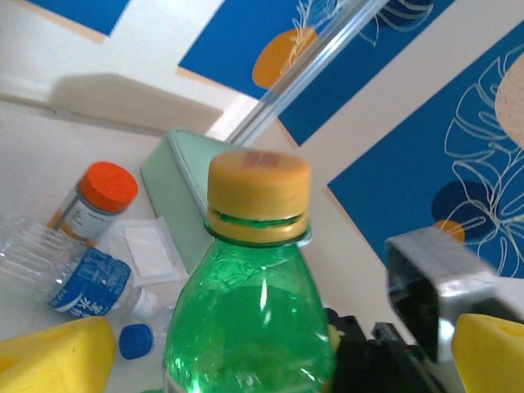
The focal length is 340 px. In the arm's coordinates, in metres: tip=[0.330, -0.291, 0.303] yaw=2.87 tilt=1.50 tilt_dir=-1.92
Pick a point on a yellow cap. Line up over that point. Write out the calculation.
Yellow cap: pixel (259, 183)
Where the gripper would land: (282, 333)
Error right in the image ~ -0.030 m
Error up in the image ~ 0.015 m
Image right, in the arm's axes = (cos(yaw), sin(yaw)) = (cos(2.87), sin(2.87)) = (-0.963, 0.268)
Image up, in the arm's axes = (-sin(yaw), cos(yaw)) = (-0.268, -0.963)
Move = error right * image right + error up * image up = -0.030 * (-0.963, 0.268) + 0.015 * (-0.268, -0.963) = (0.025, -0.022) m
New position = tip + move = (0.330, -0.291) + (0.025, -0.022) = (0.355, -0.313) m
Length of the move = sqrt(0.025**2 + (-0.022)**2) = 0.033 m
Lined up already (within 0.02 m)? 0.033 >= 0.02, so no
